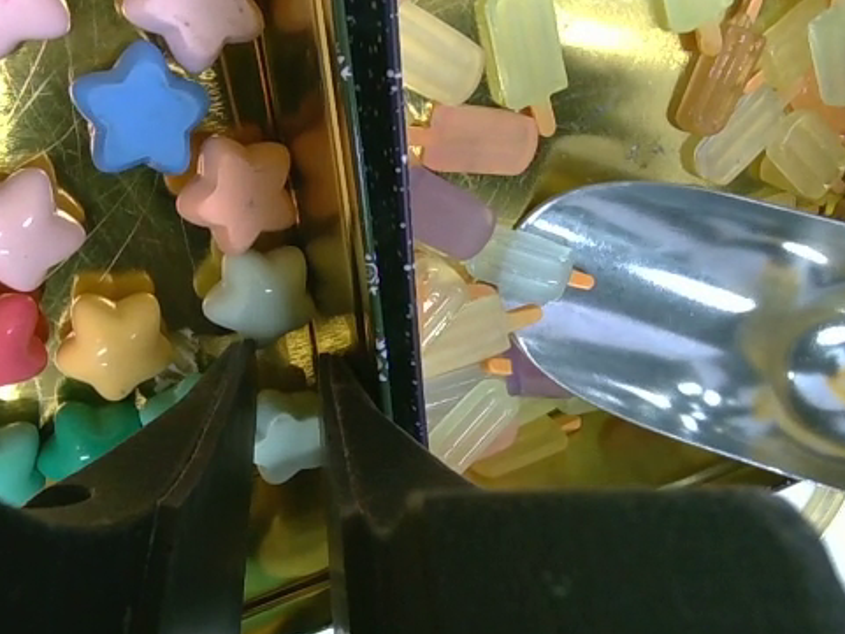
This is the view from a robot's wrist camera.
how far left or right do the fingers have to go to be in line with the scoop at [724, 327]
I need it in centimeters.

10.2 centimetres right

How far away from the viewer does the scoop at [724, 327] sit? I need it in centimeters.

16.1 centimetres

